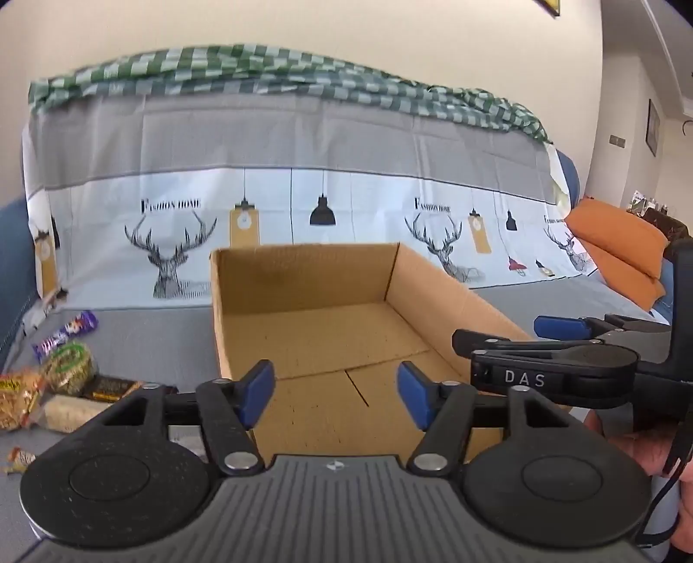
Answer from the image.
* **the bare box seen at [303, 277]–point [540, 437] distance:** 0.40 metres.
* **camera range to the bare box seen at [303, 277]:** 0.45 metres.
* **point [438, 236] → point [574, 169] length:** 1.03 metres.
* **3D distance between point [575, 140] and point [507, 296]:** 1.38 metres.
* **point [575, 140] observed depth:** 1.27 metres.
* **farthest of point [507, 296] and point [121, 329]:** Point [507, 296].
